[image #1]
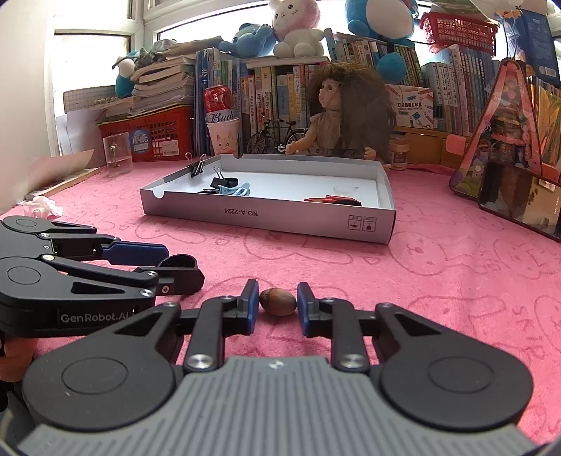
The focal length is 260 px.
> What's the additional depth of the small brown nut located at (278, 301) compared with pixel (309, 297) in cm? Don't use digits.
Four centimetres
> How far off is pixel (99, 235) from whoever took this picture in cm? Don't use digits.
Sixteen centimetres
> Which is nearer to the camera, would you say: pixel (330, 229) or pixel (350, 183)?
Pixel (330, 229)
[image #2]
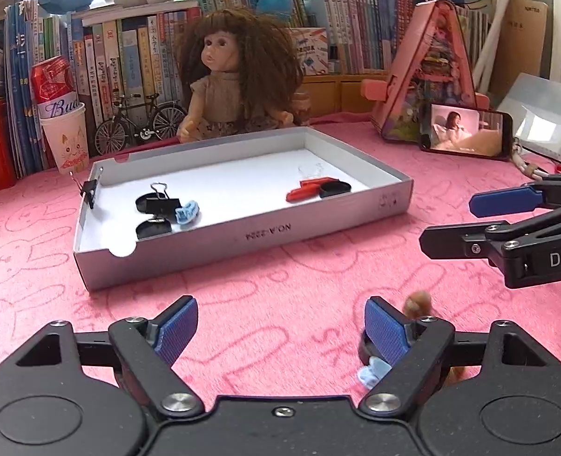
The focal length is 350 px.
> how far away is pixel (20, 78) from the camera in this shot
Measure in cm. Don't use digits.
Forty centimetres
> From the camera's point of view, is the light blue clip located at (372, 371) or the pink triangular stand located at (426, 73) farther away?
The pink triangular stand
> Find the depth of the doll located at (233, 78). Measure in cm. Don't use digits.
Fifty centimetres
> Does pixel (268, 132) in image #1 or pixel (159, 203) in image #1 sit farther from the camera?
Pixel (268, 132) in image #1
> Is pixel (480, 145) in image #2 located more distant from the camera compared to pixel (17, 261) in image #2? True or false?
True
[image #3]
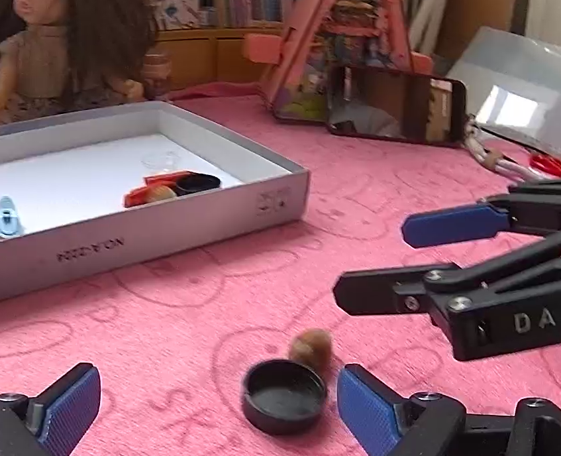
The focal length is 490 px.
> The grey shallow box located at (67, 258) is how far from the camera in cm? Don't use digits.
Twenty-four centimetres
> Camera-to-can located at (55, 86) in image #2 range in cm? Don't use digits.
Thirty-nine centimetres
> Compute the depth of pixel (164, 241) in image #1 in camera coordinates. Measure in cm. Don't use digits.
Twenty-five centimetres
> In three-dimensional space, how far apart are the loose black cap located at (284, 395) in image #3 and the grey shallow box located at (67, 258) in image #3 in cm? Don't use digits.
Thirteen centimetres
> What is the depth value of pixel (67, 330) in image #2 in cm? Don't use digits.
Eight centimetres
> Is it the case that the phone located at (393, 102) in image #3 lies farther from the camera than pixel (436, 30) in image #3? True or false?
False
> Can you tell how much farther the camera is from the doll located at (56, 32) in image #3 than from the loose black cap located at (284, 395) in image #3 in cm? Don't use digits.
Twenty-seven centimetres
